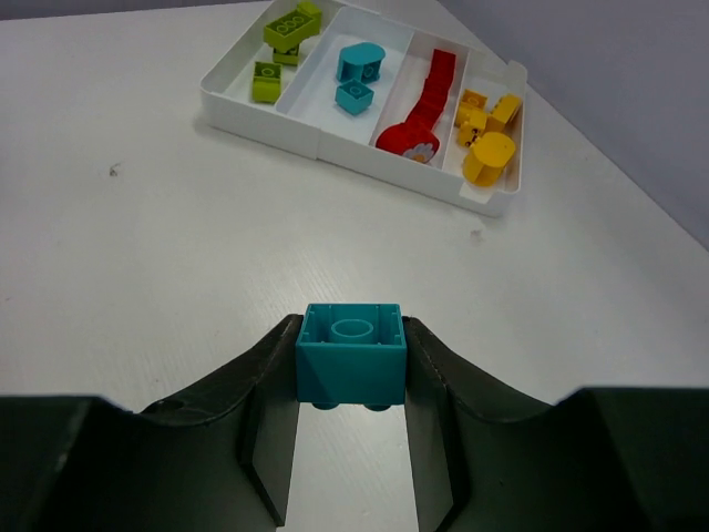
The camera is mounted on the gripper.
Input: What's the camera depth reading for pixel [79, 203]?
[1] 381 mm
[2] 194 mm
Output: 1
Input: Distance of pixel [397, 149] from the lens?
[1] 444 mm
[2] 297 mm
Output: 1
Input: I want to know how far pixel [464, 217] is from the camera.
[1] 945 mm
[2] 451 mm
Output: 2
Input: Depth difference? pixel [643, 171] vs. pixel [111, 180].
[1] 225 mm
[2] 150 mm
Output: 2
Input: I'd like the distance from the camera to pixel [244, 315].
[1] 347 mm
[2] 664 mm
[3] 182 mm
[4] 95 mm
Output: 1
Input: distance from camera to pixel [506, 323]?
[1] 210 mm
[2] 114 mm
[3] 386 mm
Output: 3
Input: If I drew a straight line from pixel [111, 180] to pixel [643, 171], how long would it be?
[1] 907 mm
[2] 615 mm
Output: 2
